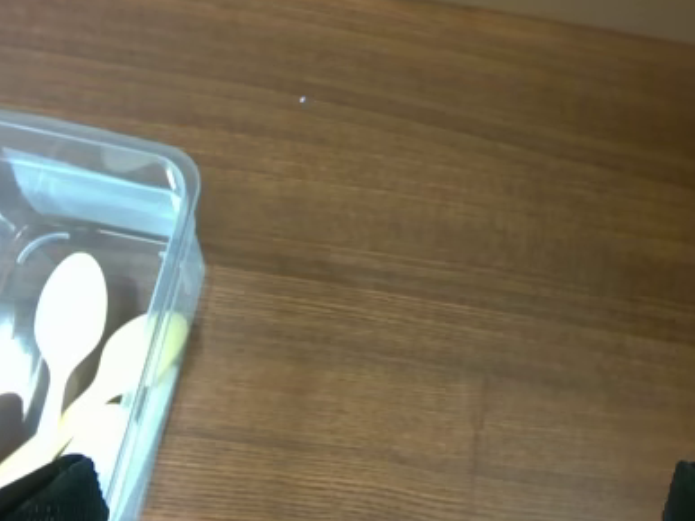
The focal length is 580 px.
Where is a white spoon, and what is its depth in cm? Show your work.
Pixel: (74, 295)
Edge pixels: (45, 440), (83, 253)
Size in pixels = sqrt((83 - 45)^2 + (440 - 253)^2) = 191 px
Actual size: about 10.0 cm
Depth = focal length * actual size / size in pixels = 580 * 10.0 / 191 = 30.4 cm
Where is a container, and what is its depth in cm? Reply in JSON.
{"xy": [26, 187], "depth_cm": 31.1}
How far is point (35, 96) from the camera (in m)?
0.378
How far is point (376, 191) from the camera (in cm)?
38.7
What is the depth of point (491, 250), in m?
0.383
